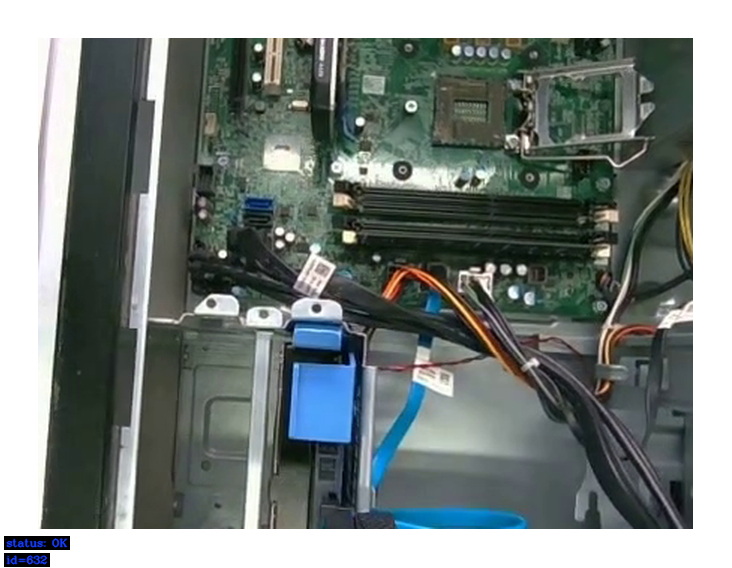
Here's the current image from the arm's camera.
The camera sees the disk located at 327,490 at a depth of 7.9 inches.
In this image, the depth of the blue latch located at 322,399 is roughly 7.8 inches.
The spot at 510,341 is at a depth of 11.6 inches.
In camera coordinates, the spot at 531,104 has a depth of 14.2 inches.
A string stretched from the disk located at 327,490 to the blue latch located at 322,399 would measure 1.3 inches.
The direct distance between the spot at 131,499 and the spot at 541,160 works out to 11.3 inches.
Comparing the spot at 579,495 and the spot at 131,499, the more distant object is the spot at 579,495.
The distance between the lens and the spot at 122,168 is 7.3 inches.
